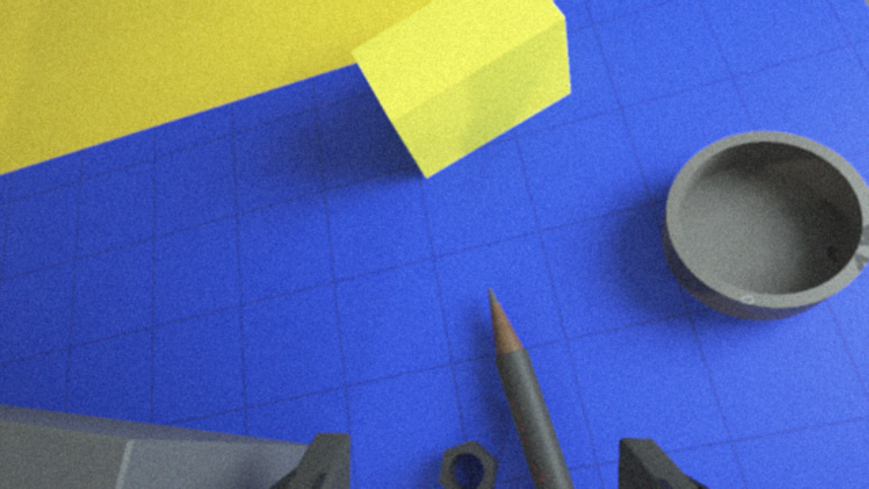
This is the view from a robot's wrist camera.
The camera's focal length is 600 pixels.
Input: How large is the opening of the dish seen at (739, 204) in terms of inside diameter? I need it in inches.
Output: 1.9 inches
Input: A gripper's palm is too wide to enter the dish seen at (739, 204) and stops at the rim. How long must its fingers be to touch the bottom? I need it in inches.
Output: 0.7 inches
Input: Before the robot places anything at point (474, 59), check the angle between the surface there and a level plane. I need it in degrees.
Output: 0 deg
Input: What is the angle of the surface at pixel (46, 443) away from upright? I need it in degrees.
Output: 90 deg
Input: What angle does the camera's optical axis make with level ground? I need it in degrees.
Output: 66 deg
